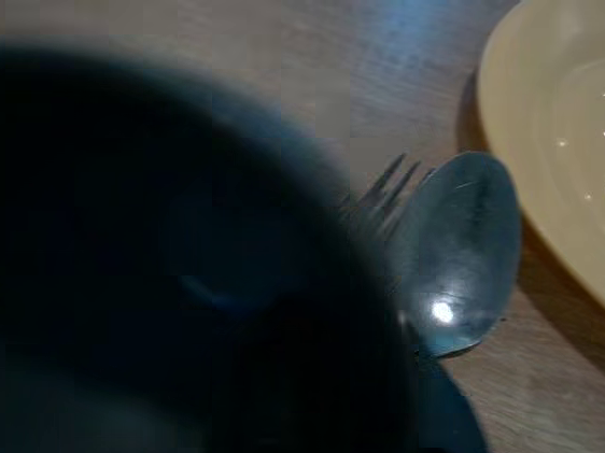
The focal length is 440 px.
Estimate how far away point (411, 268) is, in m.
0.11
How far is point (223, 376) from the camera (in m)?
0.08
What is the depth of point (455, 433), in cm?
6.6
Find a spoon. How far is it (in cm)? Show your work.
Location: (453, 253)
Edge pixels: (439, 166), (478, 343)
Size in pixels = √((478 − 439)² + (343 − 166)²) = 181 px
Actual size ≈ 4.7 cm
Distance = focal length × actual size ÷ size in pixels = 440 × 4.7 ÷ 181 = 11.4 cm
